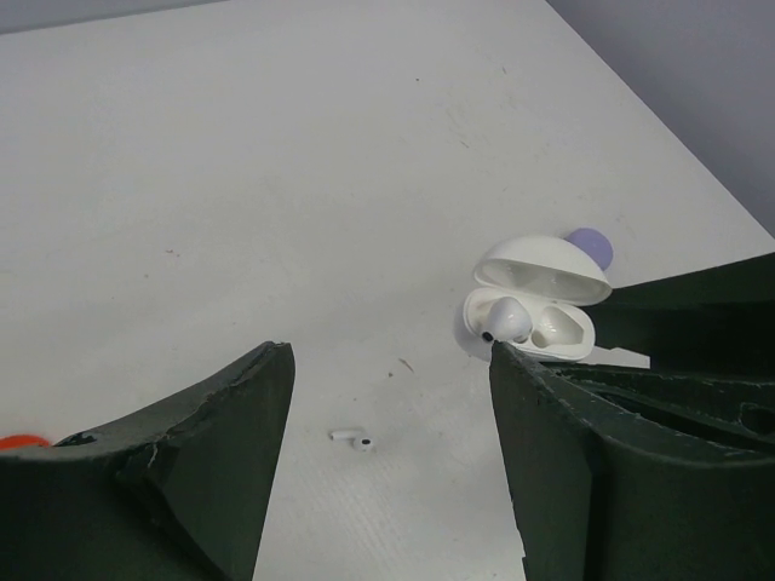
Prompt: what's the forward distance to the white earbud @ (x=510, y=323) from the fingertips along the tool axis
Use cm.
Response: 1.2

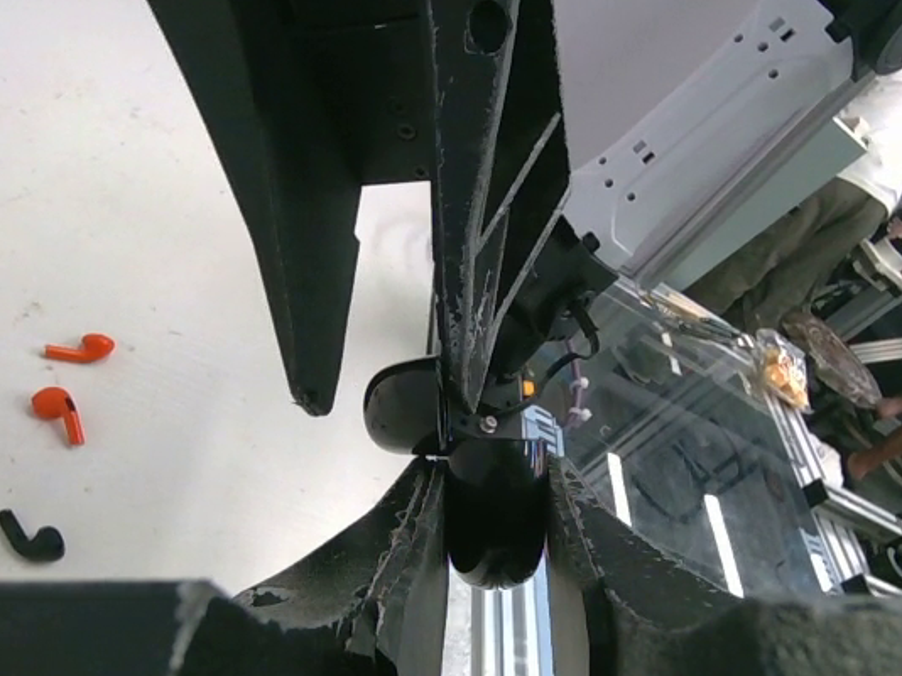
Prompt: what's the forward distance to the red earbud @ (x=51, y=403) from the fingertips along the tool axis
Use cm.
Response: 11.4

